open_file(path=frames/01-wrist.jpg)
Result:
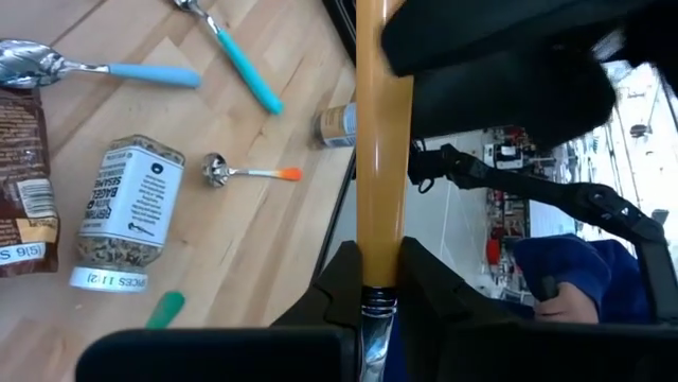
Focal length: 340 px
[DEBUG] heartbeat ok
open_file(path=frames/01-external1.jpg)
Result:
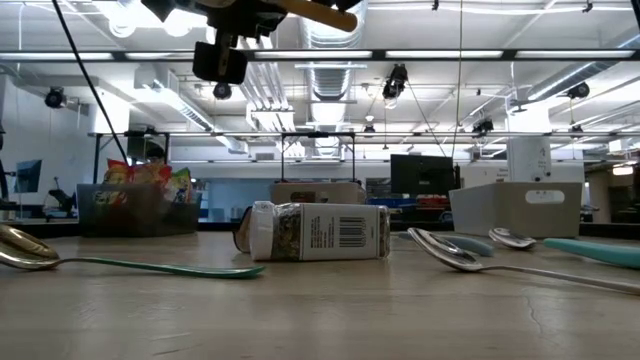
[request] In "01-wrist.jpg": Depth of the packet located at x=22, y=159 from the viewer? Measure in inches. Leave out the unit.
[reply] 8.2
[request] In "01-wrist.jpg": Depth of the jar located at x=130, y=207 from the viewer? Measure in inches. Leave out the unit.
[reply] 9.1
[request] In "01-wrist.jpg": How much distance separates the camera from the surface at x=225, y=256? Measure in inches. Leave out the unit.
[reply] 13.8
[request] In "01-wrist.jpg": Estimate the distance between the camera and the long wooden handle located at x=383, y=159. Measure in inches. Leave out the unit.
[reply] 4.0
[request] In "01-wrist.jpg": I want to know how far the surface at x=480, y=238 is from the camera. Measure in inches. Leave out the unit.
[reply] 219.7
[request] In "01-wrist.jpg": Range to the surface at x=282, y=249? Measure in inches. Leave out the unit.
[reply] 16.8
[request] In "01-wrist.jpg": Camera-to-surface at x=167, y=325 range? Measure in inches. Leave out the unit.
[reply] 11.4
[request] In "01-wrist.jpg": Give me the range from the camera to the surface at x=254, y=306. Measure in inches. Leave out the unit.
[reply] 15.0
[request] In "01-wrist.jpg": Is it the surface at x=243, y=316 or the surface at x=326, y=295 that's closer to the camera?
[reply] surface at x=326, y=295
